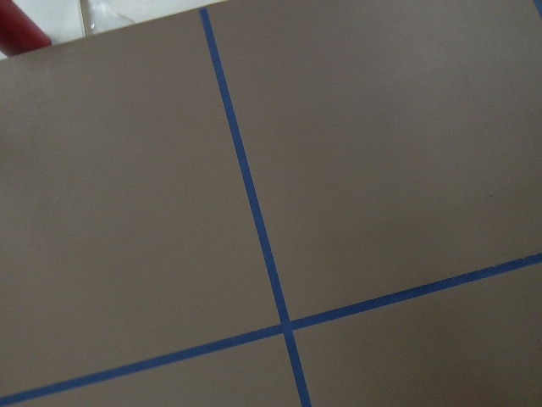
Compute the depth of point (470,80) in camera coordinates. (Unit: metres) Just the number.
0.464
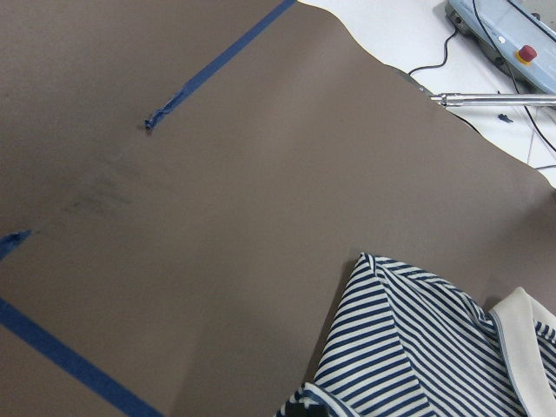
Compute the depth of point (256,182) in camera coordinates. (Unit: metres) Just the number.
0.319
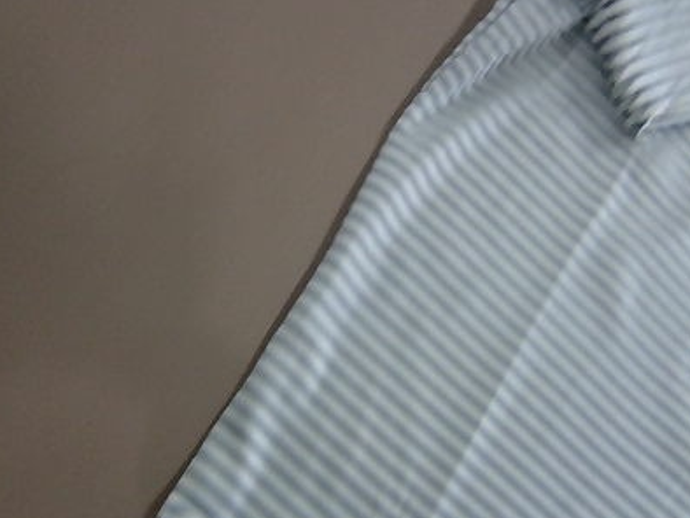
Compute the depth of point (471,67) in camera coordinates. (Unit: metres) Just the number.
0.316
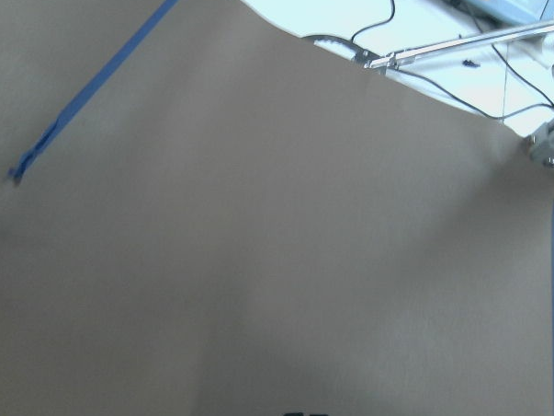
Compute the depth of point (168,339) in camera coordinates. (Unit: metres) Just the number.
0.253
